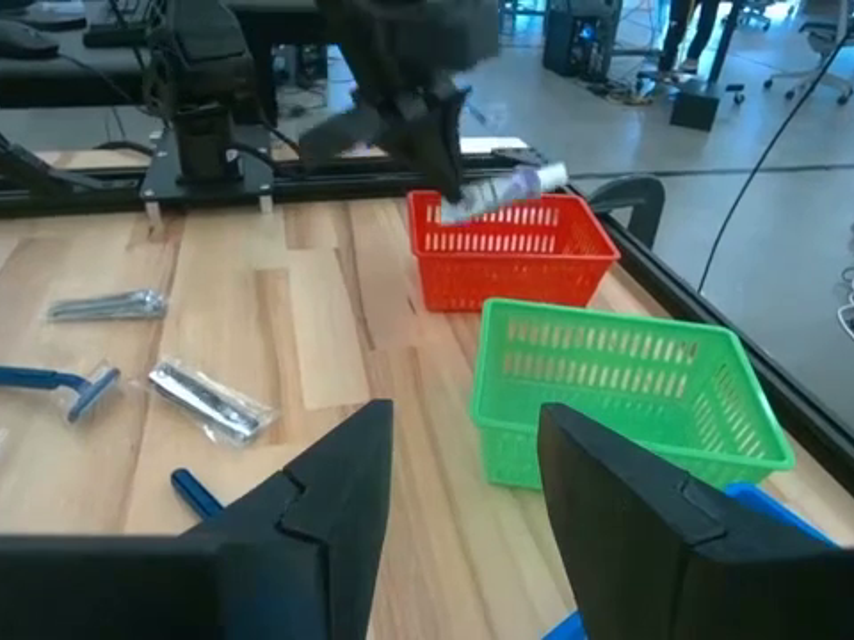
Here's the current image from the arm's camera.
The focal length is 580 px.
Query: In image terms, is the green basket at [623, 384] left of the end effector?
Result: No.
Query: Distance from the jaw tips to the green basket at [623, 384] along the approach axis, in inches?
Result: 9.6 in in the pointing direction.
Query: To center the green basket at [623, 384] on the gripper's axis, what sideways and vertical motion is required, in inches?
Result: You'd move 4.7 in to the right and 4.5 in down.
